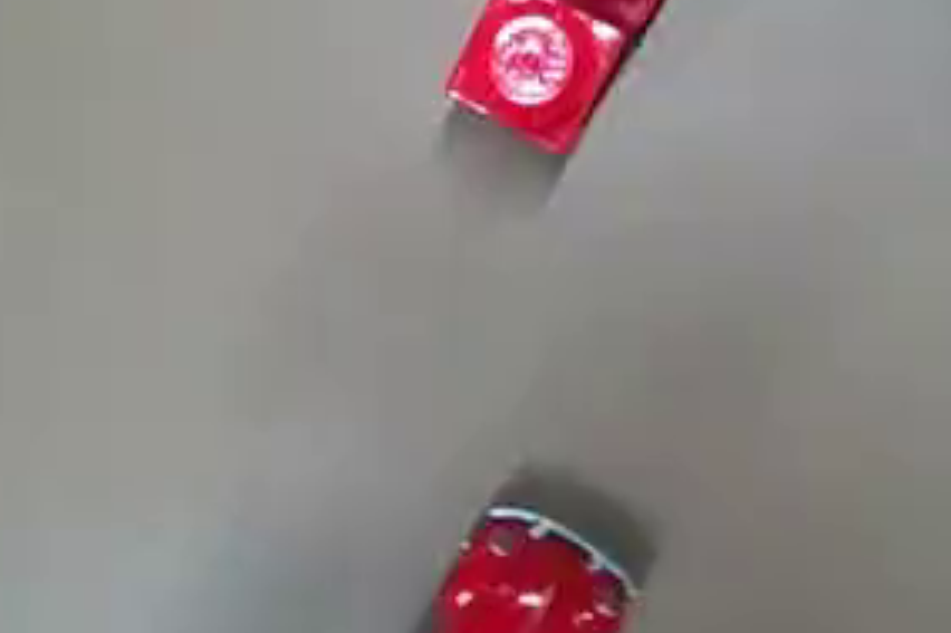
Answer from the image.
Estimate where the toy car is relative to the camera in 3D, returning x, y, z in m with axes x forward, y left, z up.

[0.316, -0.006, -0.074]

